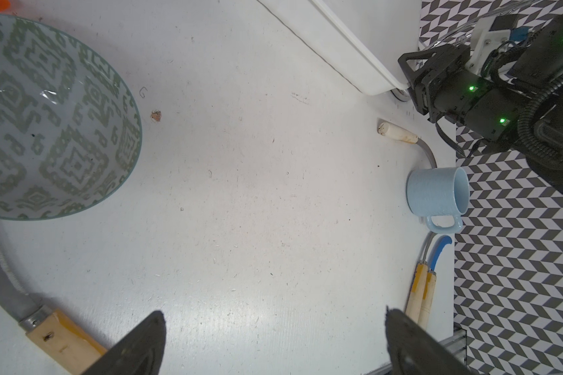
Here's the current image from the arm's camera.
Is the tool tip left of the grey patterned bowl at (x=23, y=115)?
no
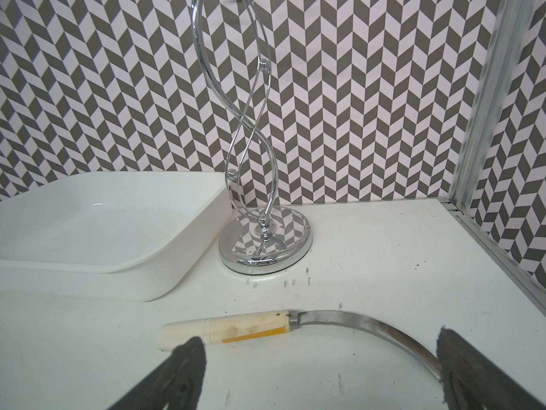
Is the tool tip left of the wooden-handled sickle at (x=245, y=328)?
no
